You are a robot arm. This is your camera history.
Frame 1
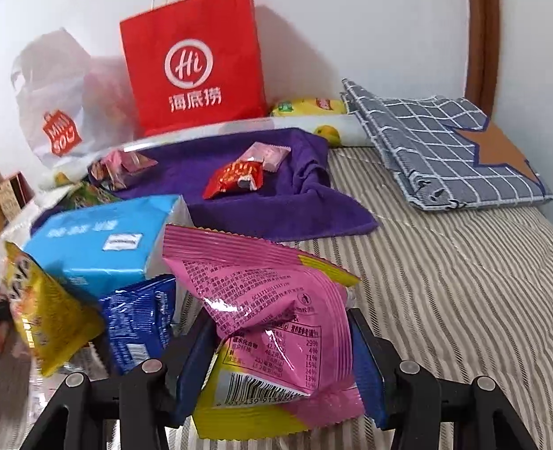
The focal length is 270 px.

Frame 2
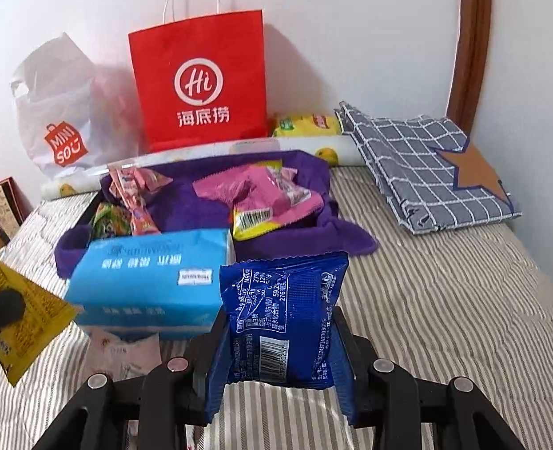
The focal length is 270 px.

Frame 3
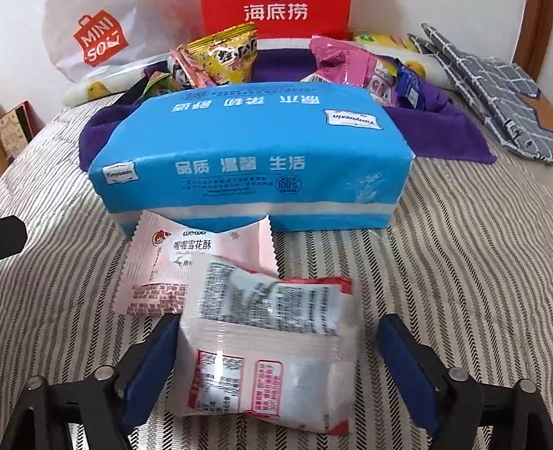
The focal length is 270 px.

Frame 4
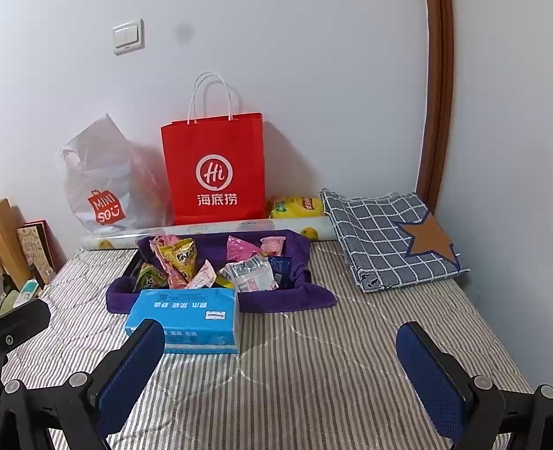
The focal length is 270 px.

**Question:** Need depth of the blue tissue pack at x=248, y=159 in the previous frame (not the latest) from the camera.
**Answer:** Along the camera's viewing axis, the blue tissue pack at x=248, y=159 in the previous frame (not the latest) is 11cm out.

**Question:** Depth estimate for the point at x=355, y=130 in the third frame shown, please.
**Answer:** The camera sees the point at x=355, y=130 in the third frame shown at a depth of 11cm.

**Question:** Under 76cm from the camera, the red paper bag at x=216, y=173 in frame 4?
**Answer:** Yep

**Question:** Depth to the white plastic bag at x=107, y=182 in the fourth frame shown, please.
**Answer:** The white plastic bag at x=107, y=182 in the fourth frame shown is at a depth of 53cm.

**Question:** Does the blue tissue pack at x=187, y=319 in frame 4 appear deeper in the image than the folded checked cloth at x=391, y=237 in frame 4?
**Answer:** Nope

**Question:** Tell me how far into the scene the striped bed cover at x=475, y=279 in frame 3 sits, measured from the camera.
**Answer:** As far as I can tell, the striped bed cover at x=475, y=279 in frame 3 is 12cm from the camera.

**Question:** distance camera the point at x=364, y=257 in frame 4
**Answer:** As far as I can tell, the point at x=364, y=257 in frame 4 is 49cm from the camera.

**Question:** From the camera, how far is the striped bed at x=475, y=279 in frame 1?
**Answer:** Relative to the camera, the striped bed at x=475, y=279 in frame 1 sits at a depth of 17cm.

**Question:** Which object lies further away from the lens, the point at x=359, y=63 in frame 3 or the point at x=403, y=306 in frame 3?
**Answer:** Of the point at x=359, y=63 in frame 3 and the point at x=403, y=306 in frame 3, the one sitting further away is the point at x=359, y=63 in frame 3.

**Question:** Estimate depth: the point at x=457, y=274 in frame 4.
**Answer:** The estimated depth of the point at x=457, y=274 in frame 4 from the camera is 47cm.

